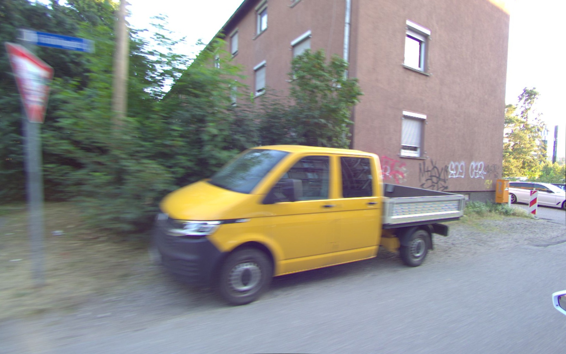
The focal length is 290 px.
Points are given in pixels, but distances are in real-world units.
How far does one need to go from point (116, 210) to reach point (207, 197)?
1.57m

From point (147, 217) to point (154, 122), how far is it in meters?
1.92

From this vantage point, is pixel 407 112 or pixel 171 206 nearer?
pixel 171 206

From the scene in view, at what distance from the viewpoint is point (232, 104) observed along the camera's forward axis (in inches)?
284

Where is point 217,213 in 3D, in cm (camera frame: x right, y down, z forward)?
(-76, 37, 324)

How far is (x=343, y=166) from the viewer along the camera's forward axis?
167 inches

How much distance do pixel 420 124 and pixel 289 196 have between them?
831 centimetres

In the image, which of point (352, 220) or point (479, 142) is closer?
point (352, 220)

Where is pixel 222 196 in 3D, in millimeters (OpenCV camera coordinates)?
(-732, 199, 3391)

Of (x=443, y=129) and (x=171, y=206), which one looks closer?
(x=171, y=206)

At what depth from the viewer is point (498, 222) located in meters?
9.79

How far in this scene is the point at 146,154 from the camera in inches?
220

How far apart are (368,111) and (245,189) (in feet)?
20.5

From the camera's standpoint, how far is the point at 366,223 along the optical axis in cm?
445

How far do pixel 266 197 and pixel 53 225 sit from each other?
215 inches

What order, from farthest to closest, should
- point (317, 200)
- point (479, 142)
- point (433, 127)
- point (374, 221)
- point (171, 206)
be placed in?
point (479, 142), point (433, 127), point (374, 221), point (317, 200), point (171, 206)

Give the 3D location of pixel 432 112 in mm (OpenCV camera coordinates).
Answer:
(5187, -2246, 10245)

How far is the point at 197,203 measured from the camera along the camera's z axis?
3.33m

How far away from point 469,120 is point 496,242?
20.2ft

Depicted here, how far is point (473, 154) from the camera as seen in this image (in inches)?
471

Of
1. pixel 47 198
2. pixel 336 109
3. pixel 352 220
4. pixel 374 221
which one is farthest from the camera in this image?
pixel 47 198

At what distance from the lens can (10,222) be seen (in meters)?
6.33

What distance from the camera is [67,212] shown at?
743 centimetres
